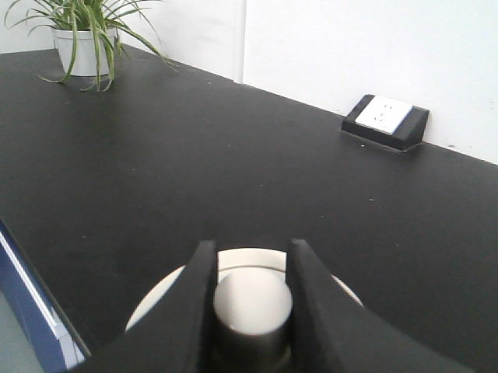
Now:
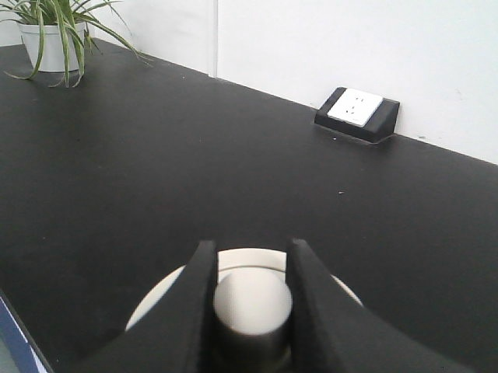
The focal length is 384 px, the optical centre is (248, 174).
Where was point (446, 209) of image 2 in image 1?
[478, 219]
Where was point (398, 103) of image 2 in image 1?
[427, 111]
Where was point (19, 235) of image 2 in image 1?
[55, 232]
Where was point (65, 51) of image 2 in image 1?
[97, 56]
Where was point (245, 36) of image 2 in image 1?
[272, 42]
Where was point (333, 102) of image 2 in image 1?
[361, 109]
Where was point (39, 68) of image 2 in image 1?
[71, 72]
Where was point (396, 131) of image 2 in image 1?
[425, 139]
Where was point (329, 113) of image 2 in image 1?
[357, 120]
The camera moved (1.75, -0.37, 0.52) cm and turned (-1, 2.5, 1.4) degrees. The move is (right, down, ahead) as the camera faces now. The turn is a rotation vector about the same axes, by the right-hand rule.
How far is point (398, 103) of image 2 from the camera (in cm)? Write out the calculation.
In image 1: (427, 111)
Lens distortion: small
Without the rotation = (427, 111) rotated by (1, -2.5, -1.4) degrees = (406, 101)
Disparity in x = 406 − 398 = 8 px, too small to triangulate
Depth ≈ 79.8 cm
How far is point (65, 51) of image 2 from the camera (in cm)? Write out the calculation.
In image 1: (97, 56)
Lens distortion: small
Without the rotation = (97, 56) rotated by (1, -2.5, -1.4) degrees = (73, 50)
Disparity in x = 73 − 65 = 8 px, too small to triangulate
Depth ≈ 99.9 cm
